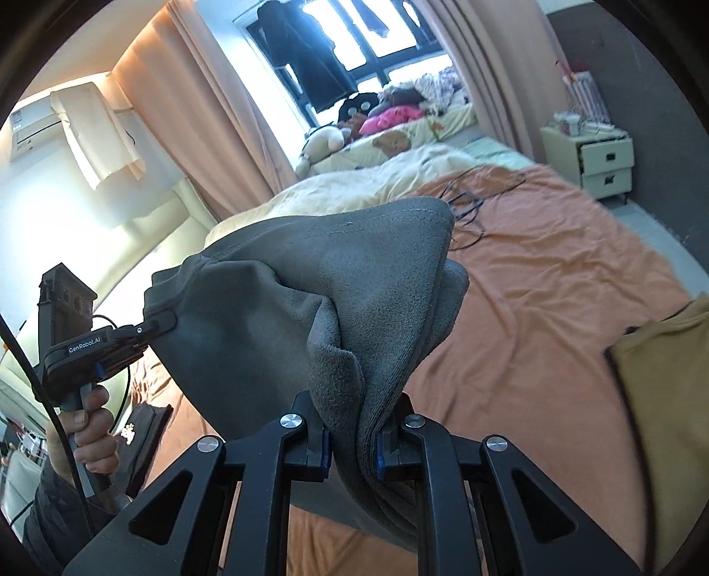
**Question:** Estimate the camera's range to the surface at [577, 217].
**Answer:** 43.8 centimetres.

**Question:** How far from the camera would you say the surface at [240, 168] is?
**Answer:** 145.2 centimetres.

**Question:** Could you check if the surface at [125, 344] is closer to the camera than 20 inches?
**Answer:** Yes.

